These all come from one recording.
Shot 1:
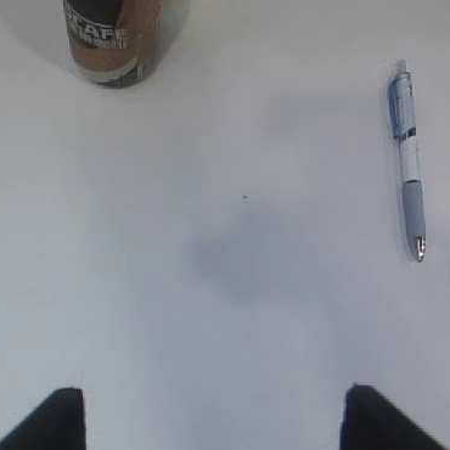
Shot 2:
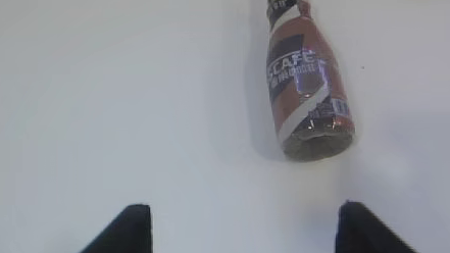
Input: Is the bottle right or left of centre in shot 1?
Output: Left
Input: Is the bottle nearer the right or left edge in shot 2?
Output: Right
